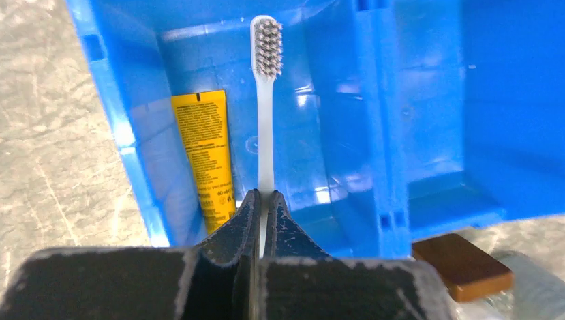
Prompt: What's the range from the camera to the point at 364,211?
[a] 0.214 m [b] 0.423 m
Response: [a]

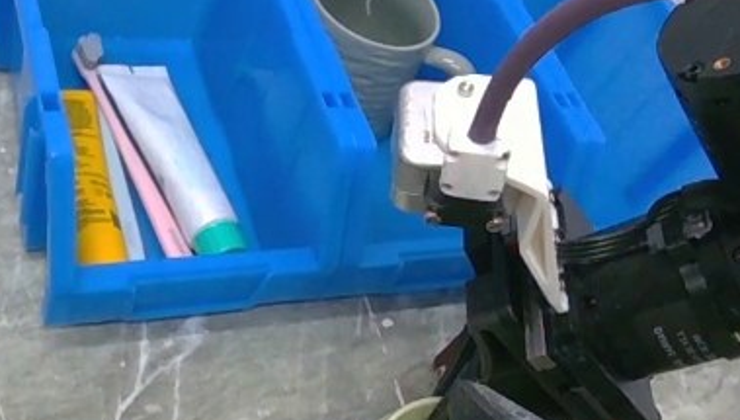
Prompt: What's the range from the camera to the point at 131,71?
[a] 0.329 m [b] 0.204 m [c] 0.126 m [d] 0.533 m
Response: [d]

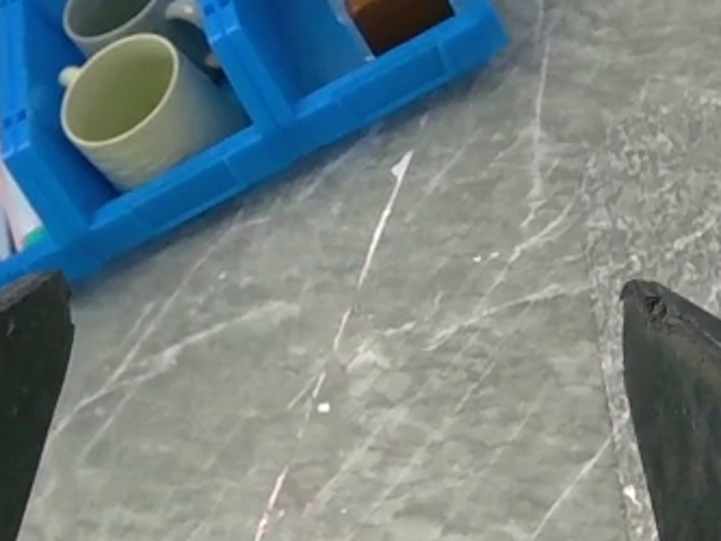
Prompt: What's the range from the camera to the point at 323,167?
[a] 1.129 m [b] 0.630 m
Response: [b]

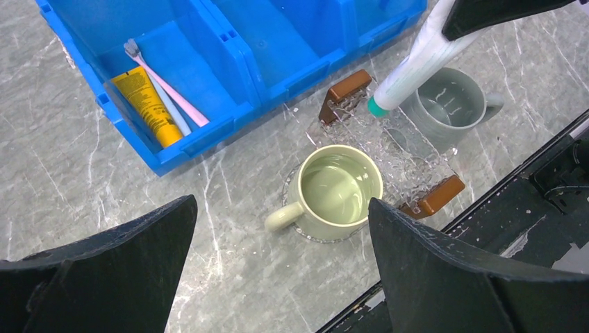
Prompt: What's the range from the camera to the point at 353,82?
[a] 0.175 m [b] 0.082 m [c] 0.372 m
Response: [c]

